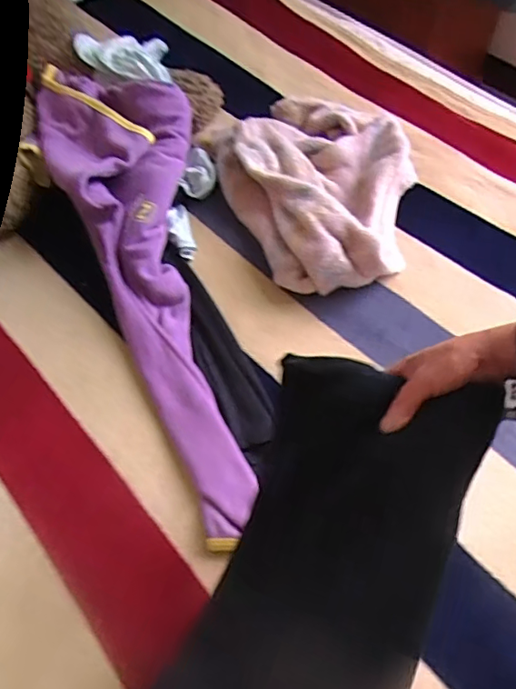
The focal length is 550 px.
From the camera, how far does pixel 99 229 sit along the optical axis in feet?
2.718

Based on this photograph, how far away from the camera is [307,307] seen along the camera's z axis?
0.806m

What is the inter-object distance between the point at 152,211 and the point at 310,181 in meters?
0.247

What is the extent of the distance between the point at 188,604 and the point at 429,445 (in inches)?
12.13

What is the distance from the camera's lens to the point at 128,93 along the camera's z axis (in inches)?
35.70

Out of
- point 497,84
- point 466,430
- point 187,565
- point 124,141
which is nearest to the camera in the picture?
point 466,430

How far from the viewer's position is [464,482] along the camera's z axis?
55.9cm

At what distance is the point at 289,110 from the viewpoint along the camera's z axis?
3.221ft

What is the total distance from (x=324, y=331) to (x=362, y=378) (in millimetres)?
273

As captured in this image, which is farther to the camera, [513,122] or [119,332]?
[513,122]

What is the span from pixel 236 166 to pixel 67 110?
308mm

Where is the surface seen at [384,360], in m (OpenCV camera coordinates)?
(0.175, 0.022, 0.756)

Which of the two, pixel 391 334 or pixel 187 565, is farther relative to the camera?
pixel 391 334

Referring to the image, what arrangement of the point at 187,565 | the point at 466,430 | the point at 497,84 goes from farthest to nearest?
the point at 497,84
the point at 187,565
the point at 466,430

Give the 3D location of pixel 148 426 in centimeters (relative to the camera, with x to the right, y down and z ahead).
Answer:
(-14.0, 10.5, 69.9)

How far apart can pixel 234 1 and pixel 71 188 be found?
0.719 metres

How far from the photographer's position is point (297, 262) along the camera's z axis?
792mm

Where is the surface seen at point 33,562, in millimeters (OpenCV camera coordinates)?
(-255, 247, 621)

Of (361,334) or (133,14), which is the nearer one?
(361,334)

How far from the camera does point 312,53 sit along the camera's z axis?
114.8cm

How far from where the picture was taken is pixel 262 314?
0.800 metres

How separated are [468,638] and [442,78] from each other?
1.004 meters

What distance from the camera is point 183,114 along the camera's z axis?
90.2 cm
